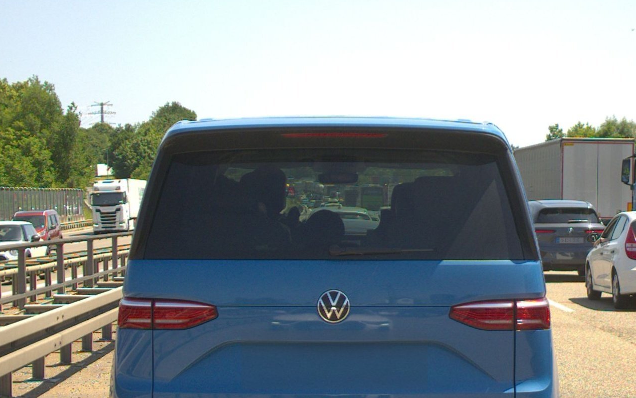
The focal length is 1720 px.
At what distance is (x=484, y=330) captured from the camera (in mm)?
6871

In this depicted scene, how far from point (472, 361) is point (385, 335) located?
0.36m

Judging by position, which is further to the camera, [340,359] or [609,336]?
[609,336]

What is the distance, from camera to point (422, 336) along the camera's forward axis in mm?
6753

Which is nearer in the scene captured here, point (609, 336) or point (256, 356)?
point (256, 356)

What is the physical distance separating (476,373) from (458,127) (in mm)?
1094

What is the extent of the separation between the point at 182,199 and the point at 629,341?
515 inches

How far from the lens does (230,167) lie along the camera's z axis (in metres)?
6.90

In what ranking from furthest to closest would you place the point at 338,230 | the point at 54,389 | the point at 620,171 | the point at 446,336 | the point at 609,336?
the point at 620,171 → the point at 609,336 → the point at 54,389 → the point at 338,230 → the point at 446,336

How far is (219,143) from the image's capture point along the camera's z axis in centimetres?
688

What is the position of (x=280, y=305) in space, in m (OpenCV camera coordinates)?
(-0.15, 0.42, 6.80)

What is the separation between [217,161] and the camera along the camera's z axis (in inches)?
273

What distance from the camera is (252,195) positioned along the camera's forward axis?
744cm

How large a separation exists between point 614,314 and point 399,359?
1760 centimetres

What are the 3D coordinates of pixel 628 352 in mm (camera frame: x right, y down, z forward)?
(3235, 1582, 17801)

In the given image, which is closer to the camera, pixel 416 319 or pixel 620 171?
pixel 416 319

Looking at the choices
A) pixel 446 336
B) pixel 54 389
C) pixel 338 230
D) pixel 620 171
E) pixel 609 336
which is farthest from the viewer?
pixel 620 171

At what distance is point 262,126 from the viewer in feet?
24.5

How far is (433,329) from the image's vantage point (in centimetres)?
677

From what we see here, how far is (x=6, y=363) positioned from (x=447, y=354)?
4.32 m

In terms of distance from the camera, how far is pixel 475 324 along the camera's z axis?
6.84 metres

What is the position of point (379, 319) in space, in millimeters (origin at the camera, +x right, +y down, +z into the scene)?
(244, 471, 6770)

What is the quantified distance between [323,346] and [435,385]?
47 centimetres
